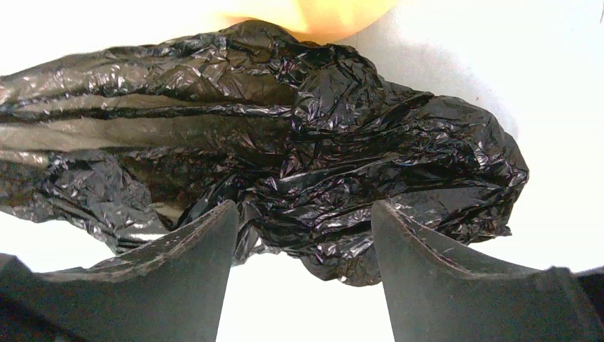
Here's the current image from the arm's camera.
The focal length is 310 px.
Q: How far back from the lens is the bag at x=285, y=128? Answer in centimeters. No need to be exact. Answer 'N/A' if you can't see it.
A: around 23 centimetres
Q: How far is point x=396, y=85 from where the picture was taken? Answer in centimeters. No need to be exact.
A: around 24 centimetres
